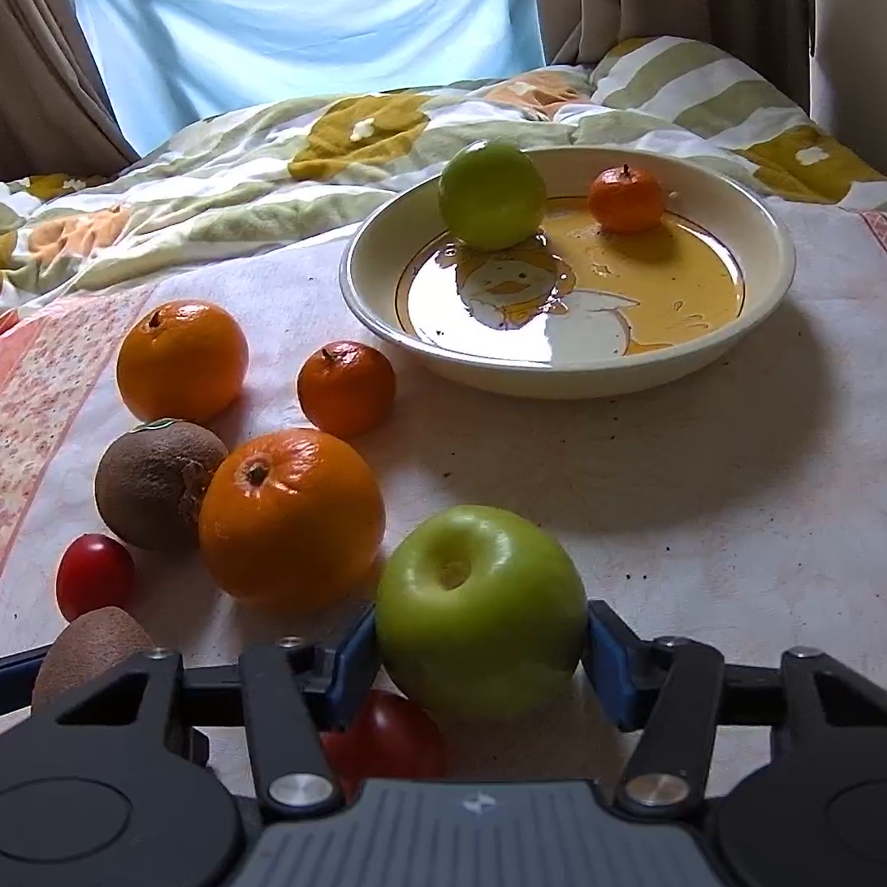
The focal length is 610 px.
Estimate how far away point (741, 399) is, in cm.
21.7
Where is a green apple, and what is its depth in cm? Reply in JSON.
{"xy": [481, 606], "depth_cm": 11.5}
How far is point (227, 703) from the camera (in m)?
0.09
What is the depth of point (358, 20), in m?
1.15
